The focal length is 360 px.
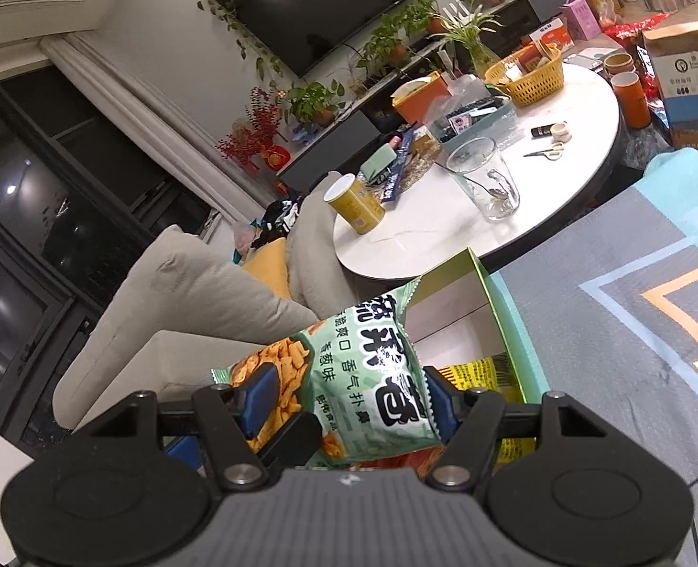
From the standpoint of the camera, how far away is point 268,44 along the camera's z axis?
183.1 cm

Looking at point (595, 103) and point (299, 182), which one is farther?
point (299, 182)

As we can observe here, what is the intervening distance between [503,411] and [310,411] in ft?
0.246

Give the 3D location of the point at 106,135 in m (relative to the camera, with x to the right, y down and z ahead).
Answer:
(-1.487, -0.916, 1.670)

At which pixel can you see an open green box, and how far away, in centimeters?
(496,313), 22.0 centimeters

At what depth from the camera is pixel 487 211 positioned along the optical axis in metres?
0.512

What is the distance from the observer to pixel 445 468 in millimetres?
58

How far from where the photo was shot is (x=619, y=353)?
19.1 cm

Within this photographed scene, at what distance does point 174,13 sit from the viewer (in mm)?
1603

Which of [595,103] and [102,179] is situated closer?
[595,103]

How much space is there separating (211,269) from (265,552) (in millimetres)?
478

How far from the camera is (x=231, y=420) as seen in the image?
2.96 inches

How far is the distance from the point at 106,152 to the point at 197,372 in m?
1.945

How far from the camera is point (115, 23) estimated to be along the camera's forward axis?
1547mm

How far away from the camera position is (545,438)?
0.063 metres

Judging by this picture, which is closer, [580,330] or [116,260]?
[580,330]

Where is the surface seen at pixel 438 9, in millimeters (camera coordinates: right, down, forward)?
(561, -1714, 1678)

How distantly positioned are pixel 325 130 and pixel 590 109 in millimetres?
1785
